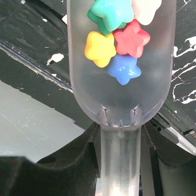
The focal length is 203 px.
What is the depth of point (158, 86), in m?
0.12
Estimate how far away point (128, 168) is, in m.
0.11
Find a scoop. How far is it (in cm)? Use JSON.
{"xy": [122, 94], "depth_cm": 11.1}
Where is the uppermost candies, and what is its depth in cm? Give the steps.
Position in the image: (115, 7)
Edges: (96, 0), (133, 17)
Span in pixels = sqrt((133 - 96)**2 + (17 - 0)**2) = 41 px
Actual span ~ 2.0 cm
Depth = focal length * actual span / span in pixels = 203 * 2.0 / 41 = 9.9 cm
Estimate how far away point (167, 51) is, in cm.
11.2
